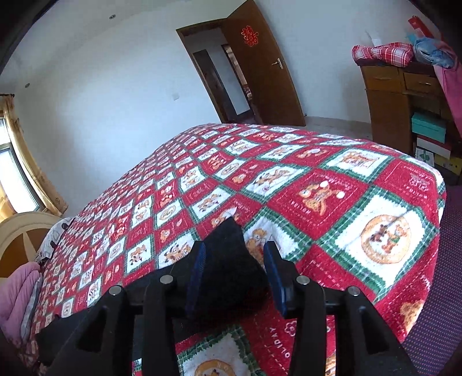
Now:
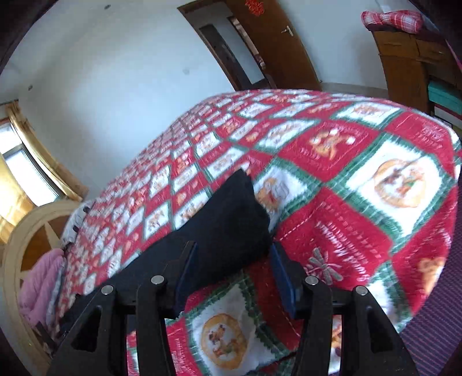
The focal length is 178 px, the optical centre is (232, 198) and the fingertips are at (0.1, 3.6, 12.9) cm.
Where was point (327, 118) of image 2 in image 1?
[317, 166]
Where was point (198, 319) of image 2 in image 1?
[189, 362]
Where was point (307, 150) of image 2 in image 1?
[297, 203]
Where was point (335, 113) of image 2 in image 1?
[325, 160]
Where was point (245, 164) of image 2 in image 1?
[232, 208]
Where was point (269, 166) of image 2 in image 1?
[258, 215]
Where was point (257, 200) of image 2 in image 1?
[247, 250]
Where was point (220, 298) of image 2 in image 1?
[212, 345]
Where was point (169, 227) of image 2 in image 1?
[152, 265]
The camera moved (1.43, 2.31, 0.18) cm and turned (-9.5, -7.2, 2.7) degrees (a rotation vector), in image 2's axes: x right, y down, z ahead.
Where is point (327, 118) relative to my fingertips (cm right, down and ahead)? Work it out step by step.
Match in image 1: (317, 166)
Lens distortion: too large to triangulate
Estimated depth ~ 20.4 cm
Right of the camera ~ 13.3 cm
Down from the camera ~ -11.2 cm
Offset = (right, down, depth) - fingertips = (13.3, -11.2, 20.4) - (0.1, 3.6, 12.9) = (13.2, -14.8, 7.5) cm
Would the fingertips close on that exact spot? no
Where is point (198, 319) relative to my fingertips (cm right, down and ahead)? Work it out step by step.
Match in image 1: (189, 362)
Lens distortion: too large to triangulate
Estimated depth ~ 13.9 cm
Right of the camera ~ -3.3 cm
Down from the camera ~ 11.5 cm
Offset = (right, down, depth) - fingertips = (-3.3, 11.5, 13.9) - (0.1, 3.6, 12.9) = (-3.4, 7.9, 1.0) cm
Would the fingertips close on that exact spot? no
